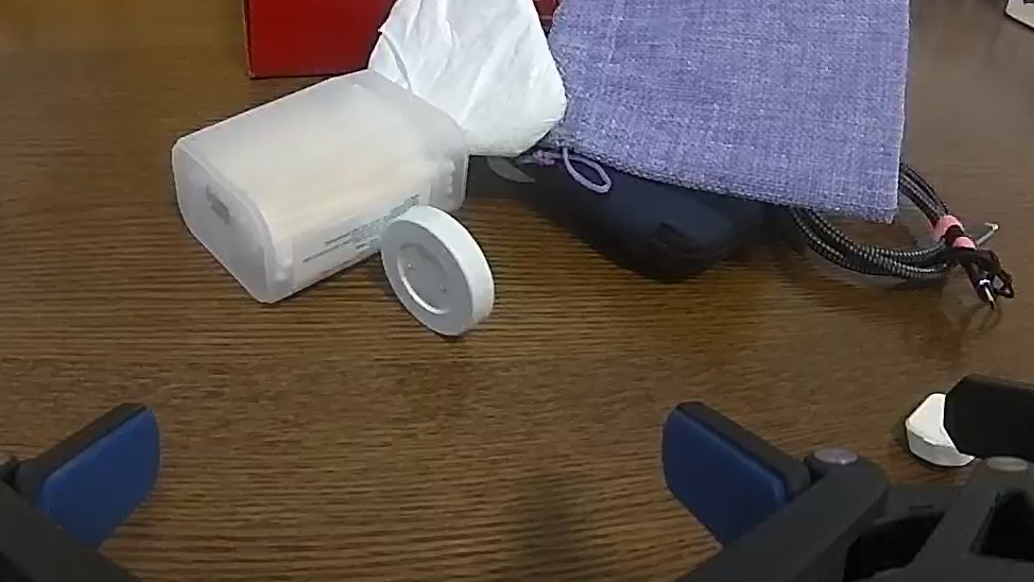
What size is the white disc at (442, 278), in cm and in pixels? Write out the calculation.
True size ≈ 3.9 cm
Edge pixels: (401, 216), (475, 327)
Size in pixels = √((475 - 401)² + (327 - 216)²) = 133 px
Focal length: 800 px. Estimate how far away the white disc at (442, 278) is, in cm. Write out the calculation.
Depth = focal length · true size / size in pixels = 800 · 3.9 / 133 = 23.5 cm
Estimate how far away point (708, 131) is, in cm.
26.5
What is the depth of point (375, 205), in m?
0.26
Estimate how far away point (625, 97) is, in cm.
28.3
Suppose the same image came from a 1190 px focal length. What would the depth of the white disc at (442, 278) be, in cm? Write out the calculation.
Depth = focal length · true size / size in pixels = 1190 · 3.9 / 133 = 34.9 cm
